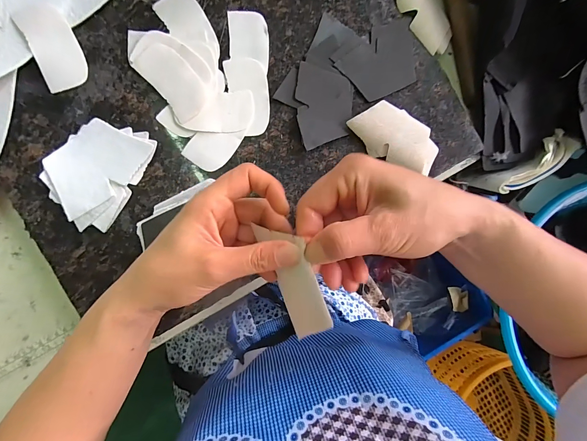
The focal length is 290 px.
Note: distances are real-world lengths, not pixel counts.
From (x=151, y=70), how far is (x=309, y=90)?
0.17 meters

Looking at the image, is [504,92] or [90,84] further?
[504,92]

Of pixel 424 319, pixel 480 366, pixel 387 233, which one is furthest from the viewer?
pixel 480 366

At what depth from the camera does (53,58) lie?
0.30 metres

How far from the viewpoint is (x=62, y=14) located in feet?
0.99

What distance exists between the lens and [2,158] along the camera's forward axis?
29.9 centimetres

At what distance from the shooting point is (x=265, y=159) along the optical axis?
0.33 metres

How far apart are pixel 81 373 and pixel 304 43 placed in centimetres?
37.3

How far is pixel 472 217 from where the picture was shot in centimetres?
19.2

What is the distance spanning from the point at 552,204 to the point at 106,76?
2.634 feet

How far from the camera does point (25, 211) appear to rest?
0.30 meters

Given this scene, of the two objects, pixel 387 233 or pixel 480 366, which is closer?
pixel 387 233

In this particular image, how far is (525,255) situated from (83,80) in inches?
17.36

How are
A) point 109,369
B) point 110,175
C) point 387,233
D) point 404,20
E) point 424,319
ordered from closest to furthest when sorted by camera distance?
point 387,233
point 109,369
point 110,175
point 404,20
point 424,319

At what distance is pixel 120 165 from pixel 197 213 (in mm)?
162

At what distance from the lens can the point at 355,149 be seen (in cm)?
34.4

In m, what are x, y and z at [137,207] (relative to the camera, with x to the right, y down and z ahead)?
(-0.172, -0.014, 0.318)

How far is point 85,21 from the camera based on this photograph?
0.31 metres

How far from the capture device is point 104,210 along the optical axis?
0.30 m

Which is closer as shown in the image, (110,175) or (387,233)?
(387,233)

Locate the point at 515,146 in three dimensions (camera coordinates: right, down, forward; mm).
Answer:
(282, -95, 377)

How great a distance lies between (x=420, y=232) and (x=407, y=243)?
0.01 metres

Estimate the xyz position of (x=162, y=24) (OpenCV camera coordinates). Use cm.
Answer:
(-14.5, -21.6, 31.9)
